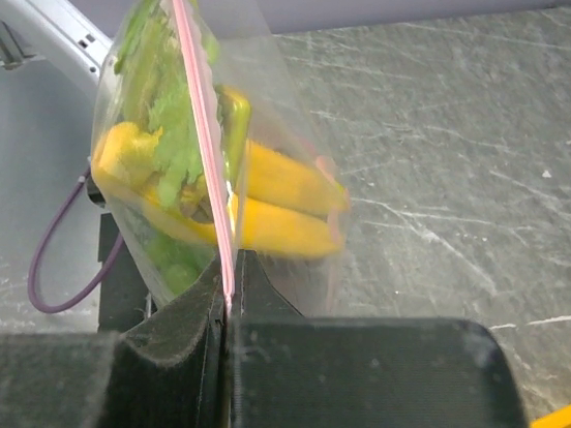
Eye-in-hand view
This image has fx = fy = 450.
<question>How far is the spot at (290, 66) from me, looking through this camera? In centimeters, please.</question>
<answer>68.3</answer>
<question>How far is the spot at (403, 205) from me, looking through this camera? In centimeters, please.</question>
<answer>55.7</answer>
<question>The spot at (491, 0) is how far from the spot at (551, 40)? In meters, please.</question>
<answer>0.119</answer>
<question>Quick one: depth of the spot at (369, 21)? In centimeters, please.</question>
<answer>74.6</answer>
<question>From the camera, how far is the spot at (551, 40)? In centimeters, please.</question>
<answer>71.7</answer>
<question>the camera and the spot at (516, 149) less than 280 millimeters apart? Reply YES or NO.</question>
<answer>NO</answer>
